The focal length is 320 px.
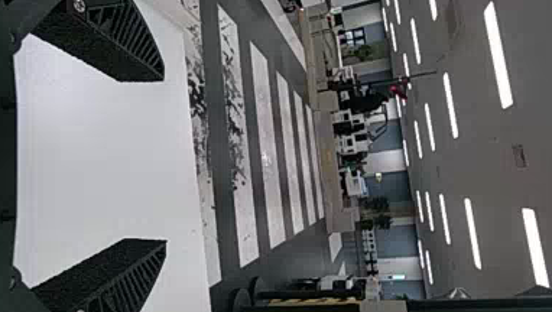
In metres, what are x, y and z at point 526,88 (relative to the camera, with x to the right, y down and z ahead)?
(2.555, -0.686, 3.148)

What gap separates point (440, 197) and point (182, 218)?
8.800 meters

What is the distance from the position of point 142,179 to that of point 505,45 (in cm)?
426.5

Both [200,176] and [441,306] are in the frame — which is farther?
[200,176]

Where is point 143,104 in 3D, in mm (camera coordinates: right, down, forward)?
(-226, -88, 539)

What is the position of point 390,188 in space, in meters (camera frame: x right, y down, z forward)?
(5.097, 1.447, 13.844)

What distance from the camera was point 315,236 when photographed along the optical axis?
17.568ft

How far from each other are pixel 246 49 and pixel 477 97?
3.514 m

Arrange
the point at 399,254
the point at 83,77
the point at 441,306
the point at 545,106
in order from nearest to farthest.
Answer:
the point at 83,77 → the point at 441,306 → the point at 545,106 → the point at 399,254

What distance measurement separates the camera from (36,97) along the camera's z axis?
1.204ft

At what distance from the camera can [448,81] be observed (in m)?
5.895

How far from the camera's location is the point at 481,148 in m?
4.645

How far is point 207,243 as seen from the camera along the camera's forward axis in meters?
2.074

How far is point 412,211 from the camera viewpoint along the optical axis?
13.555m

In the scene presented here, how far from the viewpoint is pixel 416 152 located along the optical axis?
432.71 inches

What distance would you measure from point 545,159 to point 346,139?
6277 millimetres

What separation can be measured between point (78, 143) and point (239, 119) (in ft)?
8.124

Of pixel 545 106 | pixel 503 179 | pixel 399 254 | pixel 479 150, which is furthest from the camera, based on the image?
pixel 399 254

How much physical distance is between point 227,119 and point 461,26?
4300 mm

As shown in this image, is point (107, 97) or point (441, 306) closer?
point (107, 97)

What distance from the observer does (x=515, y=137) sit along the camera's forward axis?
3516 millimetres

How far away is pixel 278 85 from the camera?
4.310 meters

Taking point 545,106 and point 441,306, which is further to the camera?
point 545,106
